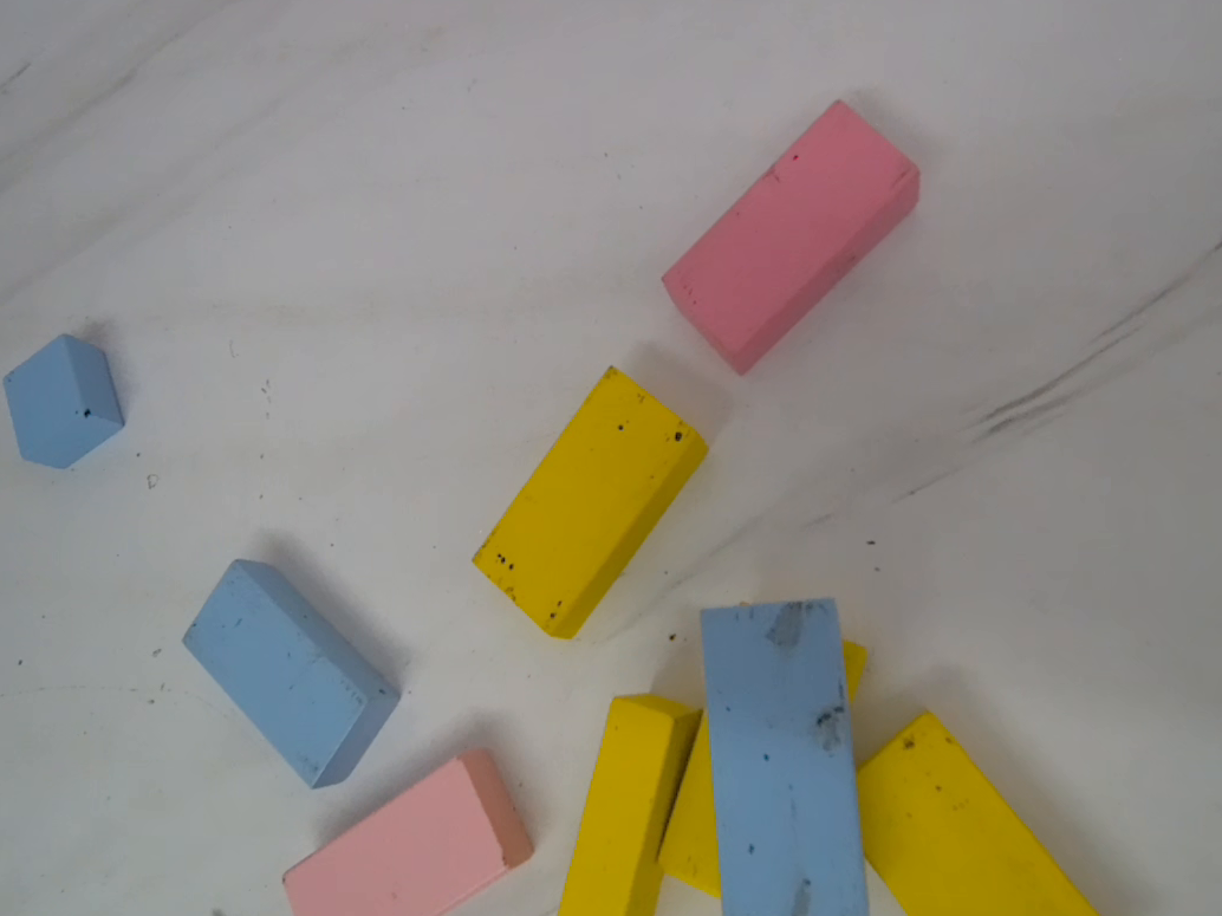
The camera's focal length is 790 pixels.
For the blue block at <274, 653> to get to the blue brick at <62, 401>, it must be dragged across the image to the left.
To reach the pink block at <834, 194>, the blue block at <274, 653> would have to move horizontally in the image, toward the right.
Looking at the image, the blue block at <274, 653> is positioned relative to the blue brick at <62, 401> in this vertical direction: down.
In image terms, the vertical direction the blue block at <274, 653> must move to reach the pink block at <834, 194> is up.
